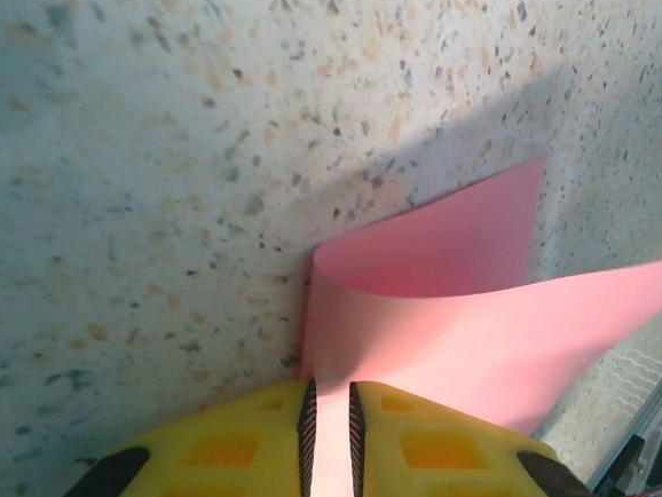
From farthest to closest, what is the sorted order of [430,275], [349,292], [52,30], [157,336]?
1. [430,275]
2. [349,292]
3. [157,336]
4. [52,30]

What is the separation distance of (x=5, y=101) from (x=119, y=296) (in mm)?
29

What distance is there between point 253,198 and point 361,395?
0.040m

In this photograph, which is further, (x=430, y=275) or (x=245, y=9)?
(x=430, y=275)

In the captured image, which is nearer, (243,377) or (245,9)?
(245,9)

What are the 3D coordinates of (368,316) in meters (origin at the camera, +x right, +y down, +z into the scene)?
(0.008, 0.015, 0.098)

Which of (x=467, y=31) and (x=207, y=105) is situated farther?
(x=467, y=31)

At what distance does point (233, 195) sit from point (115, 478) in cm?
4.2

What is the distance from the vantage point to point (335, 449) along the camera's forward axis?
0.114 metres

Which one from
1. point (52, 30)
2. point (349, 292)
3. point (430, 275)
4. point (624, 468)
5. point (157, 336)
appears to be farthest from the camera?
point (624, 468)

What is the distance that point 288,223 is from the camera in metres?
0.080

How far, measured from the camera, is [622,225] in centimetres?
21.4

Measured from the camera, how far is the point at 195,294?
0.072 meters

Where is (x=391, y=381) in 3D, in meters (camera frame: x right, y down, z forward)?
(0.016, 0.035, 0.117)

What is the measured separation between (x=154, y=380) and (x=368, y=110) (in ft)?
0.200

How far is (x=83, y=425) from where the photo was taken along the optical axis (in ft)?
0.220

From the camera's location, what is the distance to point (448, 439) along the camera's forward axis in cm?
7.0

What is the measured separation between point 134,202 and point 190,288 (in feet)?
0.056

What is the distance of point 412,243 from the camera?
0.107m

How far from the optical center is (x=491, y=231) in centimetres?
13.1

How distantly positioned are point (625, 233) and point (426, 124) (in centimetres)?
17.8

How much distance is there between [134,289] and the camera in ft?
0.215

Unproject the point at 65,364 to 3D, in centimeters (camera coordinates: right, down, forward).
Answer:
(-3.7, 1.6, 6.2)
